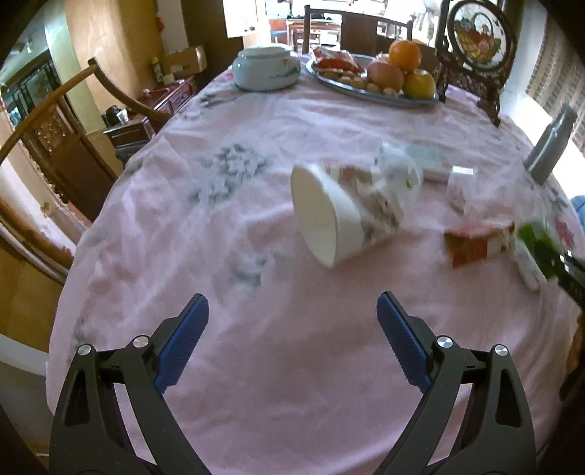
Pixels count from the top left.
**Question:** At which pixel can you see the pink-clothed worktop, and how far away, in inches?
**Answer:** (255, 383), 5 inches

**Question:** Do you have the fruit tray in sight? Answer yes or no.
**Answer:** yes

**Question:** how far between the surface at (320, 175) and the surface at (176, 93)
Roughly is fine.
**Answer:** 74 inches

**Question:** What is the Euclidean distance between the surface at (189, 192) and the surface at (210, 57)? Roughly is fine.
**Answer:** Looks like 89 inches.

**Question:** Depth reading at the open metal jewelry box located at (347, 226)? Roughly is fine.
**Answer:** I can't see the open metal jewelry box here.

